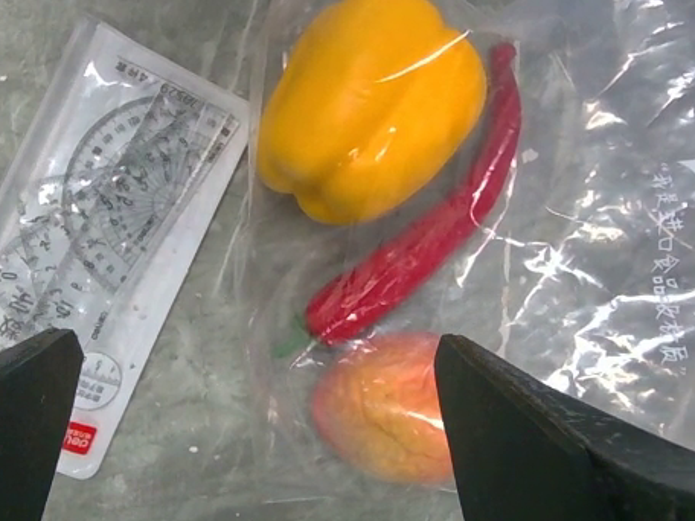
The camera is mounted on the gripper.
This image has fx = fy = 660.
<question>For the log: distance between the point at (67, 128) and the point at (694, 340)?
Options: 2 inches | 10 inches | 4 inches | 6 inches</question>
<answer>10 inches</answer>
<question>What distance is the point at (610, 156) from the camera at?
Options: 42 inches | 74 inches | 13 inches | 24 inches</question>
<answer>13 inches</answer>
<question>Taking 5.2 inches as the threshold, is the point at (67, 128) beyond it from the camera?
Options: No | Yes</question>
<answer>Yes</answer>
